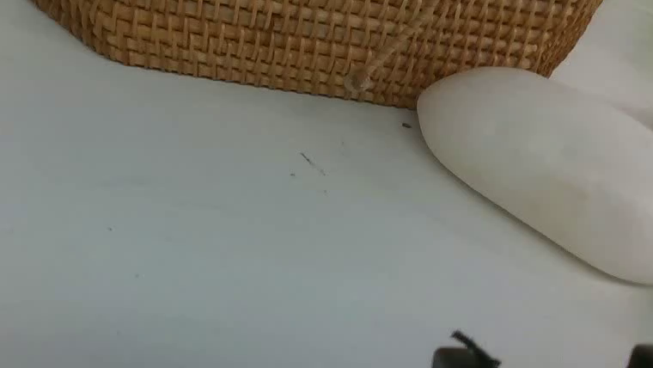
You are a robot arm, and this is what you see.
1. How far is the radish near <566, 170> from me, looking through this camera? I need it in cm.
I'd estimate 30.6 centimeters.
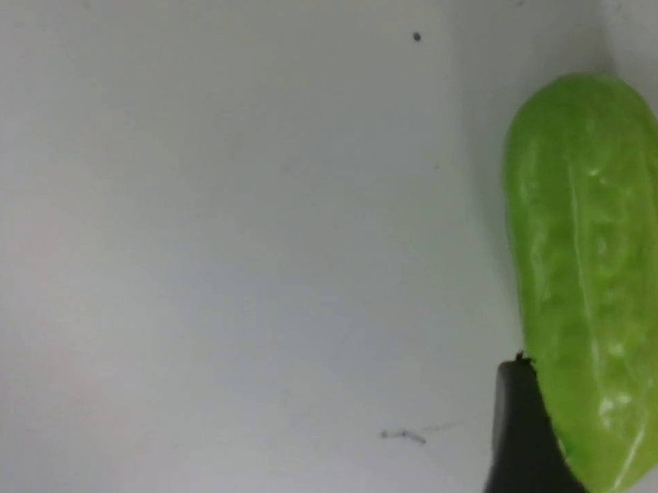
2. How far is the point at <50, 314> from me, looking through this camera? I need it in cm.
I'd estimate 24.0 centimeters.
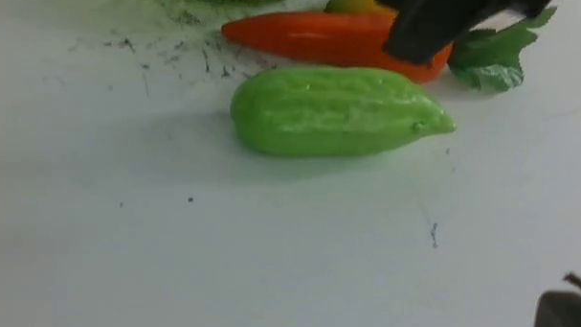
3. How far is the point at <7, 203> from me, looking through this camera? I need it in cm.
I'd estimate 44.2 centimeters.
